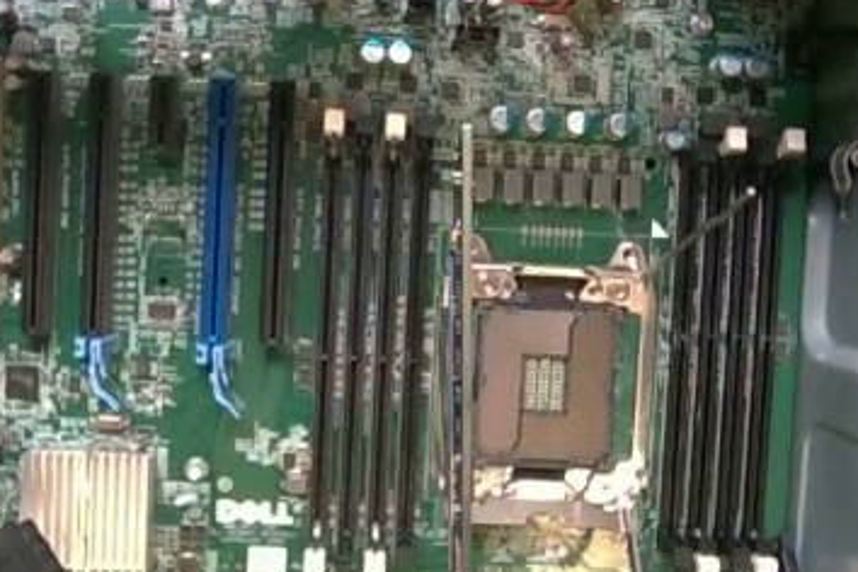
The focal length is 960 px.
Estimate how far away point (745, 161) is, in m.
0.326
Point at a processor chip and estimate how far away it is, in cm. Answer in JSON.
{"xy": [544, 359], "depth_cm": 33.7}
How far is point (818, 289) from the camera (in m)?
0.335
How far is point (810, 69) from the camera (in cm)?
33.6
